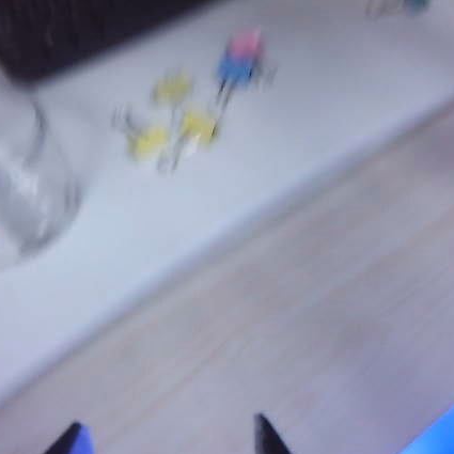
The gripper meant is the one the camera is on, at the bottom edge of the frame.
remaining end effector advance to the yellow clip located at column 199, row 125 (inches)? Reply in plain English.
Still 10.6 inches.
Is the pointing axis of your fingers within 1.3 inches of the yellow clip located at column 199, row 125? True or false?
True.
